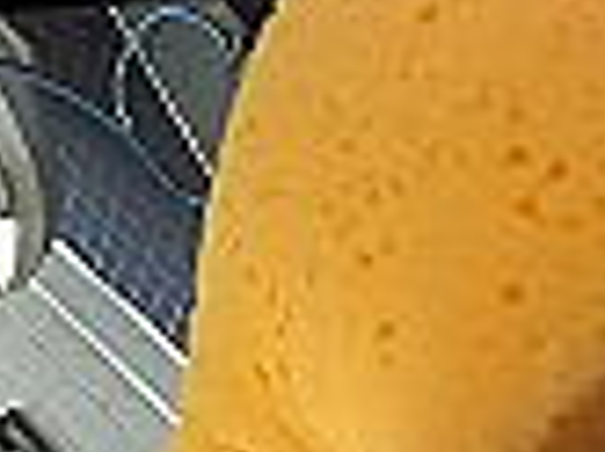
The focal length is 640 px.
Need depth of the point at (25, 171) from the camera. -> 66.9 cm
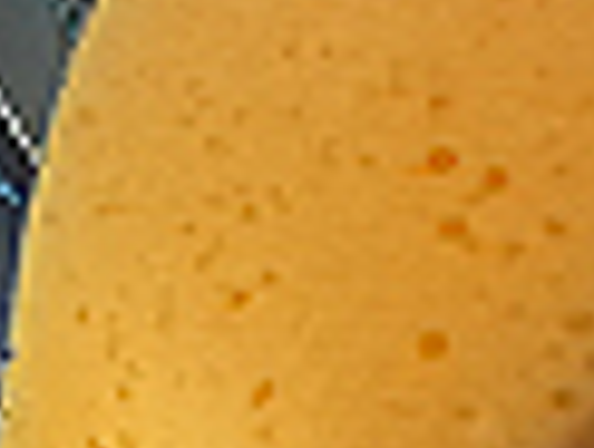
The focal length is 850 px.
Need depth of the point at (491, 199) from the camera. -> 8.3 cm
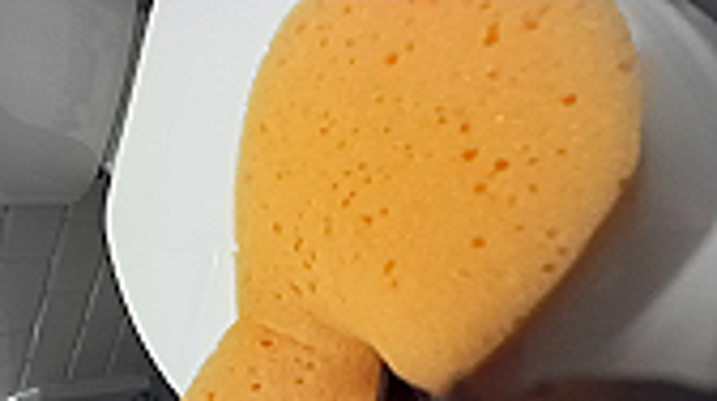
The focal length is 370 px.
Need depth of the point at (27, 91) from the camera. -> 40.4 cm
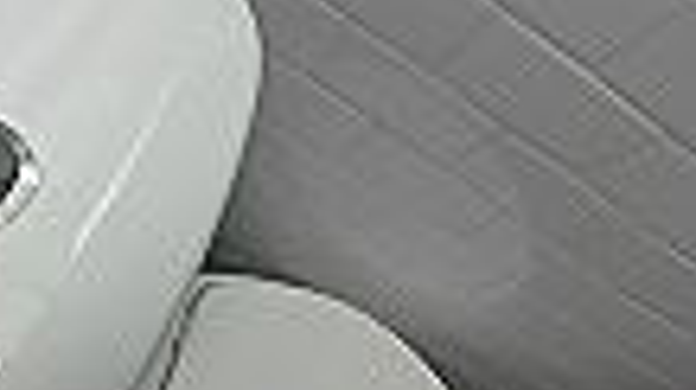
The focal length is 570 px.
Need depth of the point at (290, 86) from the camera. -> 50.8 cm
